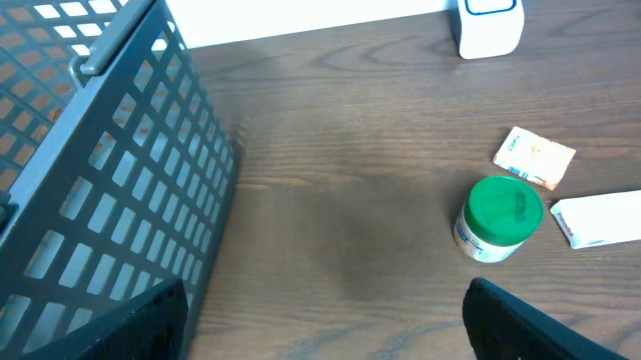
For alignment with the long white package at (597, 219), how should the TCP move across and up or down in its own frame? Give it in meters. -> 0.294 metres to the right, 0.117 metres down
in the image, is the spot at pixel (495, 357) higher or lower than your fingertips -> lower
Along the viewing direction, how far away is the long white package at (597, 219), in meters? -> around 0.345 metres
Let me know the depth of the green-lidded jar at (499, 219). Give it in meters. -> around 0.303 metres
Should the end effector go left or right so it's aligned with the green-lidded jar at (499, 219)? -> right
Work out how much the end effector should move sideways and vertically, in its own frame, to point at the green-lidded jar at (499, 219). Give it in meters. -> 0.165 metres to the right, 0.094 metres down
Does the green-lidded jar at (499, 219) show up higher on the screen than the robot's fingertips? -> yes
